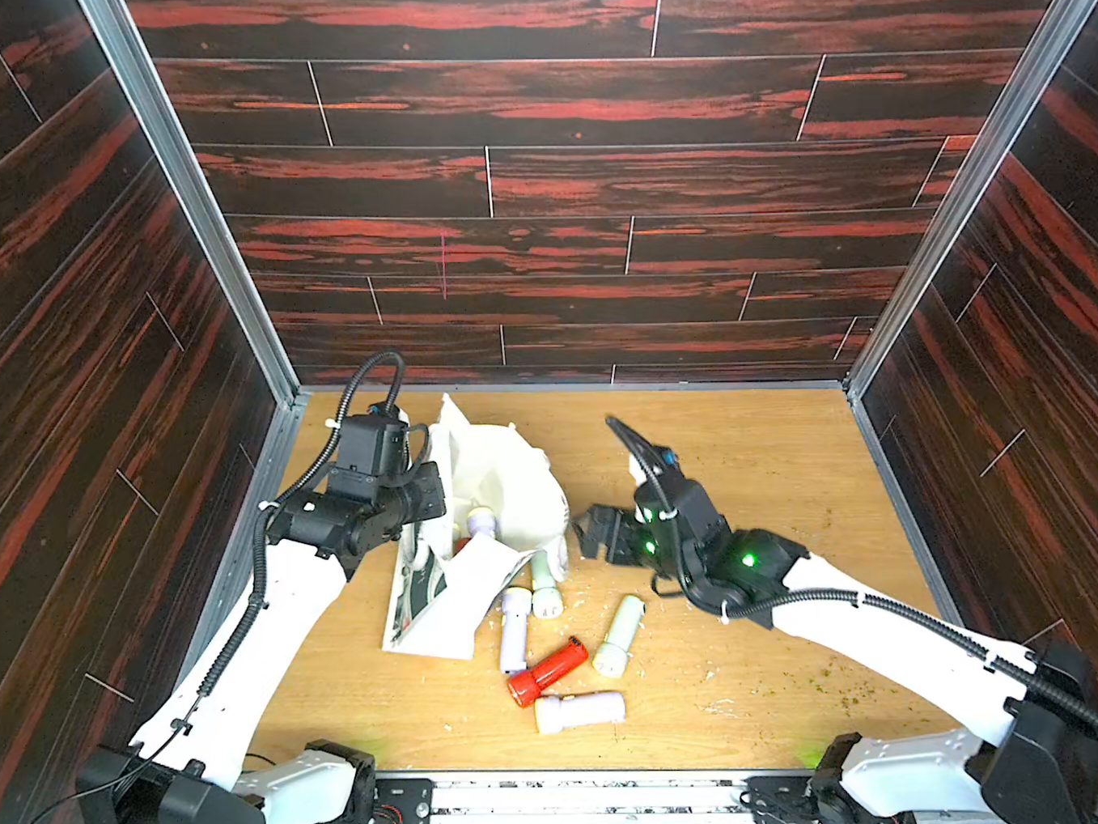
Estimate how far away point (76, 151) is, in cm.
71.1
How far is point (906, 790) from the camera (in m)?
0.571
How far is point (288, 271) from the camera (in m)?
1.014
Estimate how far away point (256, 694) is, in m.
0.439
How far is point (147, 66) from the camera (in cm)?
78.8
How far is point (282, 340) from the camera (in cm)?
116.2
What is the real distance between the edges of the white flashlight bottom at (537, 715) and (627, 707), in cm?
12.3
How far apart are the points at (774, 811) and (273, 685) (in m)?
0.636
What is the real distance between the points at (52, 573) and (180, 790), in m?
0.453
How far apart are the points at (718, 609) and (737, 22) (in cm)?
70.9
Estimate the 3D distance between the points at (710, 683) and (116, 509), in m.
0.856
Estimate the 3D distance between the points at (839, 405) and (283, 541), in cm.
108.2
